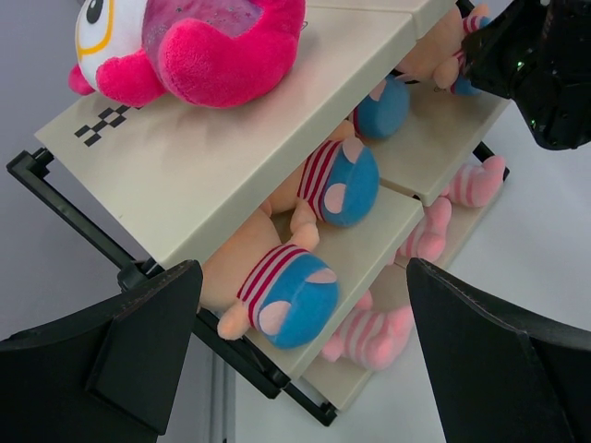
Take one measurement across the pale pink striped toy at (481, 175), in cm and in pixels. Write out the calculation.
Actual size ≈ 9.4 cm
Endpoints: (460, 204), (496, 156)
Size in pixels = √((496 − 460)² + (204 − 156)²) = 60 px
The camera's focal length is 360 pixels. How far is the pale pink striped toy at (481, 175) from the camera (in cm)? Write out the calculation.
Depth = focal length × actual size ÷ size in pixels = 360 × 9.4 ÷ 60 = 56.4 cm
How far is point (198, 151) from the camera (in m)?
0.227
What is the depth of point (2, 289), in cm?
34.7
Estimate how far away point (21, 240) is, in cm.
38.0
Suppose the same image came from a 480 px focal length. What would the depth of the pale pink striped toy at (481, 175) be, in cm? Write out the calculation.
Depth = focal length × actual size ÷ size in pixels = 480 × 9.4 ÷ 60 = 75.2 cm
